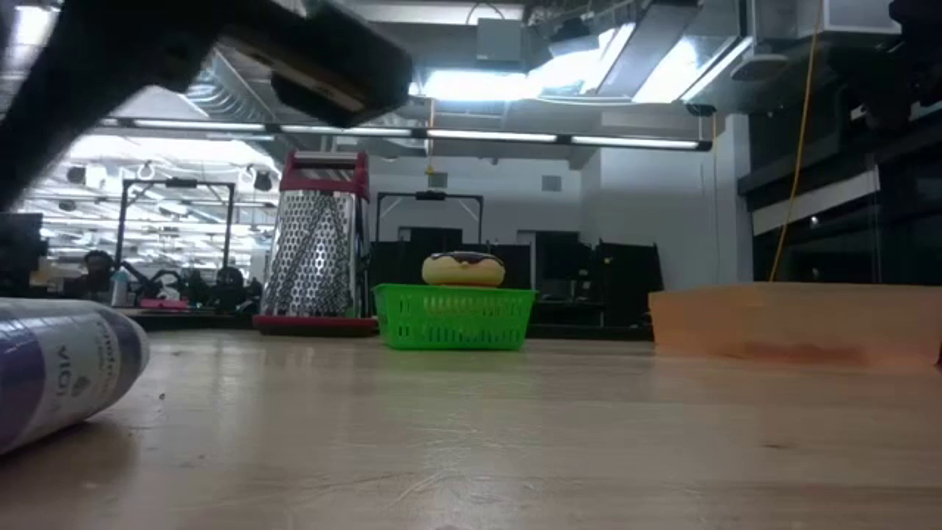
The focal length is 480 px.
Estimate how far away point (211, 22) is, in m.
0.134
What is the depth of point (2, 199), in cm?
11.2
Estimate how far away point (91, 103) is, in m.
0.117
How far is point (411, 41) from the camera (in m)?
0.151
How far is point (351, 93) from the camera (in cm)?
16.5
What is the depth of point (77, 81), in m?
0.115
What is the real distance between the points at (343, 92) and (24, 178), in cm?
8.8
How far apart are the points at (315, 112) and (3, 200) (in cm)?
9.9
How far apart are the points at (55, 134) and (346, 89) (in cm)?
8.1
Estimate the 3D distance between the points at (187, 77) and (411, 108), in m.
0.067
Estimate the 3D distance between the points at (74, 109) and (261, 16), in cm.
5.4
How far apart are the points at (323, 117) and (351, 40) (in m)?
0.057
